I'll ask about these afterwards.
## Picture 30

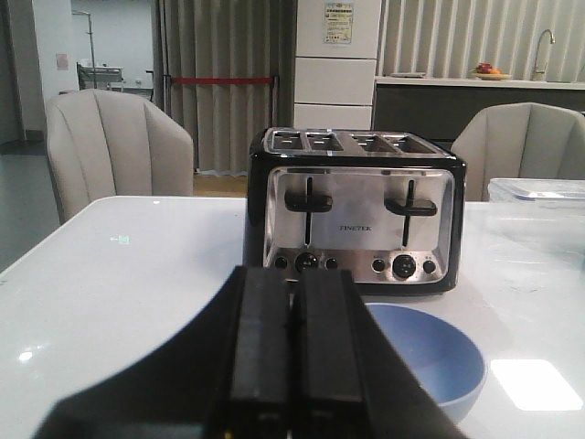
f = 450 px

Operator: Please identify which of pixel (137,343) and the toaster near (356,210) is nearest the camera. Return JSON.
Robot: {"answer": "pixel (137,343)"}
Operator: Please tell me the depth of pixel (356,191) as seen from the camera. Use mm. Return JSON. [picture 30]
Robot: {"answer_mm": 514}
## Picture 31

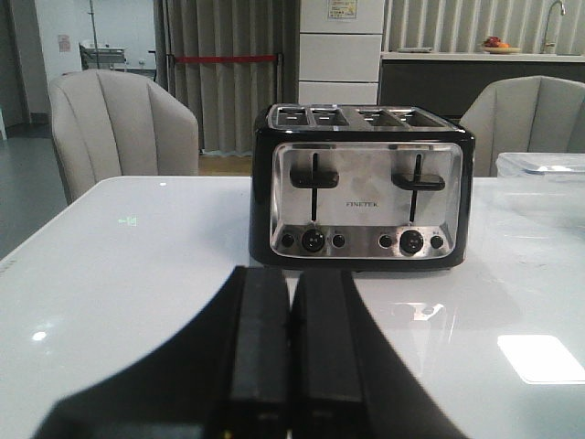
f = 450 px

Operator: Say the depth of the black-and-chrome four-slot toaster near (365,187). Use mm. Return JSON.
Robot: {"answer_mm": 515}
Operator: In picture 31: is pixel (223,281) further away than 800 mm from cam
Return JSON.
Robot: {"answer": false}
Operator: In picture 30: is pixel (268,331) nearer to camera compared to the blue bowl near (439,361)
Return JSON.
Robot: {"answer": true}
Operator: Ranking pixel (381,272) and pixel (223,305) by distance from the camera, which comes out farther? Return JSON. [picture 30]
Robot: {"answer": "pixel (381,272)"}
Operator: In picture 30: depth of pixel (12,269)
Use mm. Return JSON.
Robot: {"answer_mm": 592}
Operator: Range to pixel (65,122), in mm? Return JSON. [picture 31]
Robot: {"answer_mm": 1382}
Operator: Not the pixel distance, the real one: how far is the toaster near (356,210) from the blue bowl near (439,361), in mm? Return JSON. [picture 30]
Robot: {"answer_mm": 187}
